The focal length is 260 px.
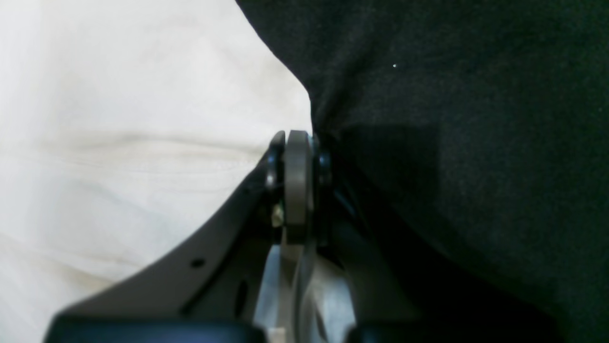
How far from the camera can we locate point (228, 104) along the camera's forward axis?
12.1cm

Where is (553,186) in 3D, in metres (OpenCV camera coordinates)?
(0.107, 0.007, 0.111)

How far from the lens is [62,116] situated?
0.144m

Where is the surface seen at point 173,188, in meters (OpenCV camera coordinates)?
(-0.068, 0.009, 0.135)

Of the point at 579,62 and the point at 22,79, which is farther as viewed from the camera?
the point at 22,79

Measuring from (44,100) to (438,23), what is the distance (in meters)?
0.204

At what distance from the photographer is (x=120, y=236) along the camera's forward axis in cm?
14.5

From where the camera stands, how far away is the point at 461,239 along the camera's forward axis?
0.123 m

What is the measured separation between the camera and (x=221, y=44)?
0.125 metres

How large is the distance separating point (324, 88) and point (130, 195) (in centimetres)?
11.6

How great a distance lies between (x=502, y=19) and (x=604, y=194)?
86 mm

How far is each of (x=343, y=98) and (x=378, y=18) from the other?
0.034 meters

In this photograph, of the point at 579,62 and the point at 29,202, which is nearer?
the point at 579,62

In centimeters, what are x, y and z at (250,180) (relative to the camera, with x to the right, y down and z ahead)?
(-1.9, 0.3, 9.0)

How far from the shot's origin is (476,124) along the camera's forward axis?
0.111 metres

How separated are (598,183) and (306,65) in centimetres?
13.5

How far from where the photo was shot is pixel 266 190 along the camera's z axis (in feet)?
0.282

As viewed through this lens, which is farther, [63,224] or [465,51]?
[63,224]

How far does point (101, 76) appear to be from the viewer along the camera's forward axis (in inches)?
5.38

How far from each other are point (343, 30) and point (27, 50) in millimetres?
169

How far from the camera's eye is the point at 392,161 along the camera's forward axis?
120mm
